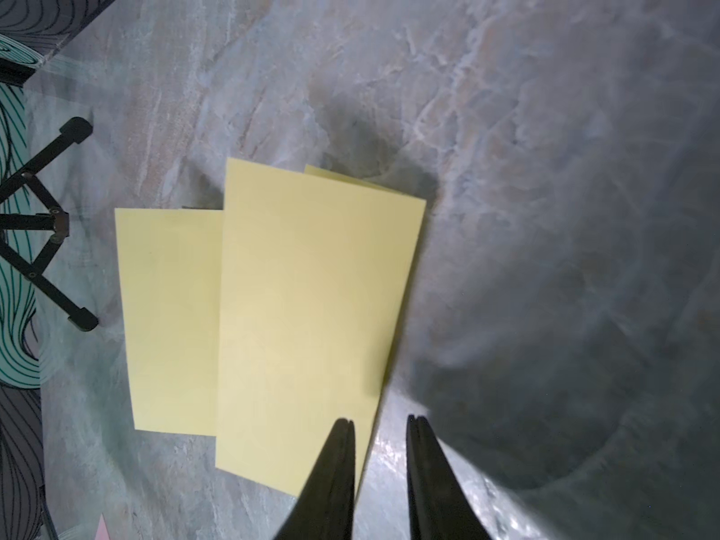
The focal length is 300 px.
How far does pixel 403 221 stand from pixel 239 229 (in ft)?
0.19

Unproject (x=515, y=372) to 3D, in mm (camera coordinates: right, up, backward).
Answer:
(43, -26, -82)

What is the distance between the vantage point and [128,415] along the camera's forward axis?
0.28 meters

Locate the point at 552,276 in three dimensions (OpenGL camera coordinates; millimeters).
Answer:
(49, -1, -75)

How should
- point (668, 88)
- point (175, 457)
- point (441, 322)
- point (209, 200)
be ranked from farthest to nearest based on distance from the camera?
point (175, 457) → point (209, 200) → point (441, 322) → point (668, 88)

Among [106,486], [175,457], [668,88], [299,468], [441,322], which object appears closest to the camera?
[668,88]

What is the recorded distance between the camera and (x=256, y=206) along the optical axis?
10.4 cm

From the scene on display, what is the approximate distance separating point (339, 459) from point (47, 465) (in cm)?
78.2

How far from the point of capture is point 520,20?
2.91 inches

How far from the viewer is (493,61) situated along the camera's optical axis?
78 mm

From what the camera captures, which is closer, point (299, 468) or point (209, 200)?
point (299, 468)

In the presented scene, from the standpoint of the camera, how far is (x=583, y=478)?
0.244 feet

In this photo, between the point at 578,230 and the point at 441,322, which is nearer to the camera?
the point at 578,230

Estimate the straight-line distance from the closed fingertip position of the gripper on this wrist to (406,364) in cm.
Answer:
2.4

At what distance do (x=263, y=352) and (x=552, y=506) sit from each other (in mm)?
101

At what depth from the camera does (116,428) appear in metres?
0.30

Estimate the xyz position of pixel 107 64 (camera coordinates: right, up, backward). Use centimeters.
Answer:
(-20.4, 15.6, -25.5)

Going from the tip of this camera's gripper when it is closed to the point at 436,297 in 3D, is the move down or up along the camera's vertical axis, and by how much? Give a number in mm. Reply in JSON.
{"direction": "up", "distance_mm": 42}

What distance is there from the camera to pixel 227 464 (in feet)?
0.46

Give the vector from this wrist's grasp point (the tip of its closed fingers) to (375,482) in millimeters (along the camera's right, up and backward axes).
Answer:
(1, -24, -19)

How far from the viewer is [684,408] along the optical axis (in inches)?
2.45

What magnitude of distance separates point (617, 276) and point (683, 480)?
0.04 m

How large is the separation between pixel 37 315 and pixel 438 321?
2.405 feet

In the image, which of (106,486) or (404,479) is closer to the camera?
(404,479)

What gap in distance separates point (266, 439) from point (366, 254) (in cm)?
8.8

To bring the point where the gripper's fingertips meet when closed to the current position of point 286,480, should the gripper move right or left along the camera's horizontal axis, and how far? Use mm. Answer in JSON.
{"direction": "left", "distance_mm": 36}

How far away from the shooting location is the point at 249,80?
140 mm
